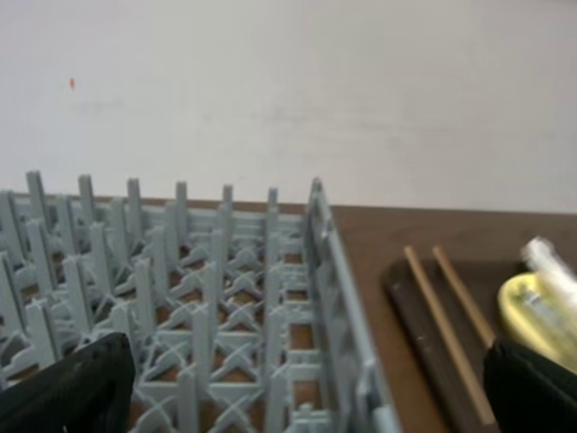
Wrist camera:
From the camera's view, which side of the thin stick at (458, 356), left or right, is farther from the gripper?
right
If this image were projected onto a see-through screen, is the thin stick at (458, 356) on the right or left for viewers on the projector's side?
right
